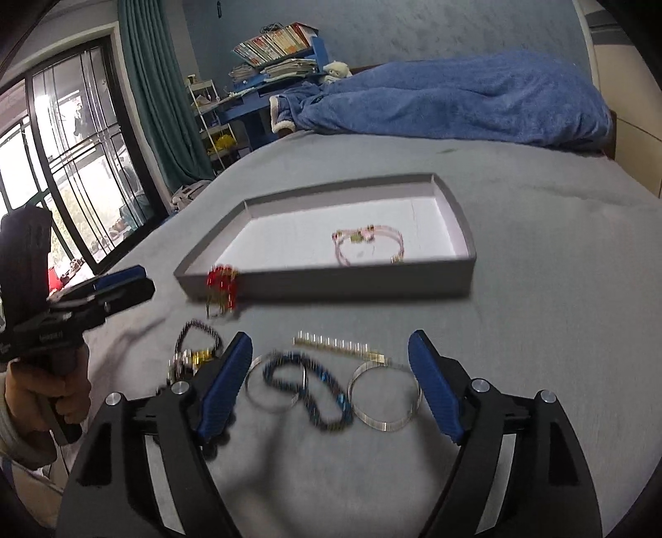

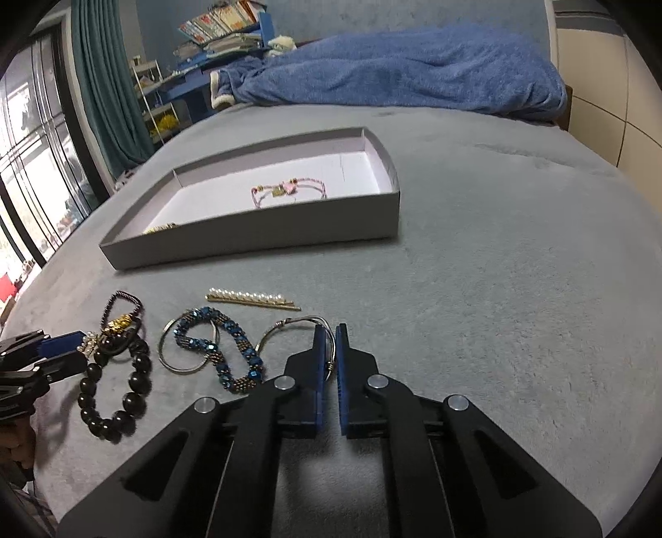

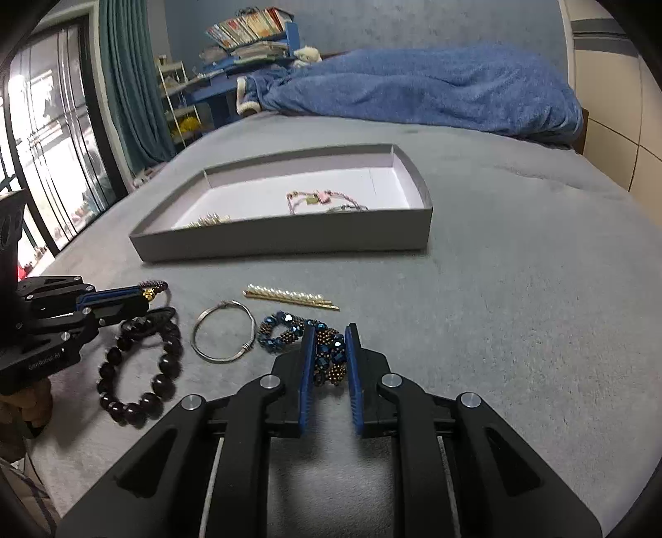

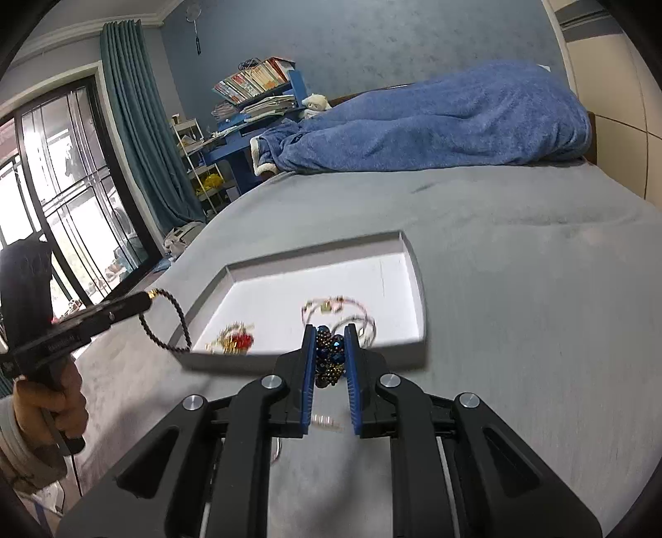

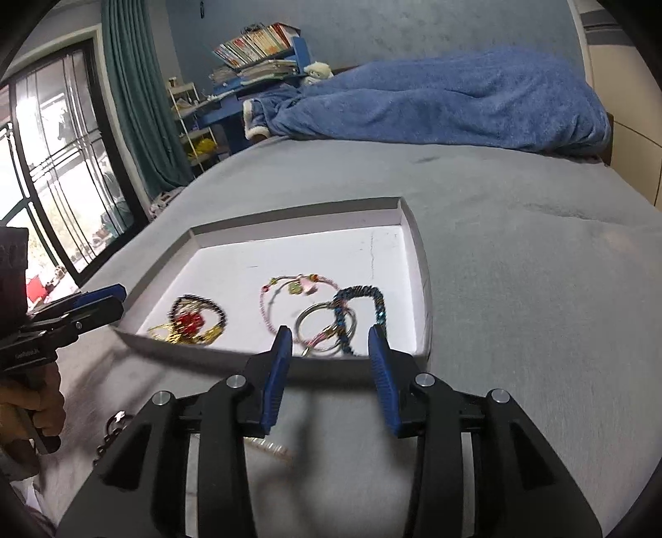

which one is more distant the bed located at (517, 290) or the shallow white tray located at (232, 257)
That would be the shallow white tray.
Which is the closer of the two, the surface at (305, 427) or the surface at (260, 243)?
The surface at (305, 427) is nearer the lens.
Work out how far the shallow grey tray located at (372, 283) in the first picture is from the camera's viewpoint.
The camera is 19.3 centimeters from the shallow grey tray located at (372, 283) in the first picture.
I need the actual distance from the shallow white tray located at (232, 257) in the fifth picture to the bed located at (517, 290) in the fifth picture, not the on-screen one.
Around 31.3 centimeters, point to point.
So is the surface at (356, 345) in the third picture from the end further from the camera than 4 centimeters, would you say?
Yes.
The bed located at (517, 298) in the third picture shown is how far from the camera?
Close to 14.4 centimeters.
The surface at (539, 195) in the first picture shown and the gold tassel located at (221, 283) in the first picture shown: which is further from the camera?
The surface at (539, 195) in the first picture shown, by depth.
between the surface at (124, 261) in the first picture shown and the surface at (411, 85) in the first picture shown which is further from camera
I'd go with the surface at (411, 85) in the first picture shown.
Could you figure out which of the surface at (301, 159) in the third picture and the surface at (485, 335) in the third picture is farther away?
Looks like the surface at (301, 159) in the third picture.
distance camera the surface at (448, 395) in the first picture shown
7.0 centimeters, roughly.
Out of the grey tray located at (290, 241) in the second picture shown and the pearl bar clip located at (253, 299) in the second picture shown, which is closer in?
The closer one is the pearl bar clip.
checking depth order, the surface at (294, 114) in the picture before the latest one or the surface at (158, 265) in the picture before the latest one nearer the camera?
It looks like the surface at (294, 114) in the picture before the latest one is nearer.
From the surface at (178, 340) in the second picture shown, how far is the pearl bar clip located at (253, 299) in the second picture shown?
It's about 5.8 centimeters.
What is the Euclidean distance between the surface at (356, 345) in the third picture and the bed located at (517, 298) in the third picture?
About 13.1 centimeters.
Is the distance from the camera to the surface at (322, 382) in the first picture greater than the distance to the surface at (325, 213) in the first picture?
No.
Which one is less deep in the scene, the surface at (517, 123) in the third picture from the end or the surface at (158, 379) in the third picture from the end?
The surface at (158, 379) in the third picture from the end, it seems.
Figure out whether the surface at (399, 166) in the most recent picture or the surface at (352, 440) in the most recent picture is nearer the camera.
The surface at (352, 440) in the most recent picture.
